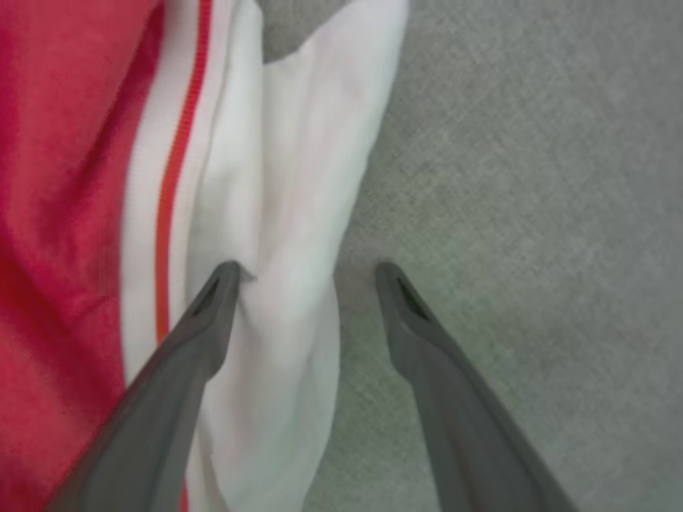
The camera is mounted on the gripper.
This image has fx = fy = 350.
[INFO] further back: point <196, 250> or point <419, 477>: point <419, 477>
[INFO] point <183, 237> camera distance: 8 centimeters
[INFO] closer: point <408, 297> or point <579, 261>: point <408, 297>
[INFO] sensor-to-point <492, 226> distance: 11 centimeters
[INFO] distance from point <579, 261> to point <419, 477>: 9 centimeters
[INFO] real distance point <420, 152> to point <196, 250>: 7 centimeters
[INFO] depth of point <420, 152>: 10 centimeters
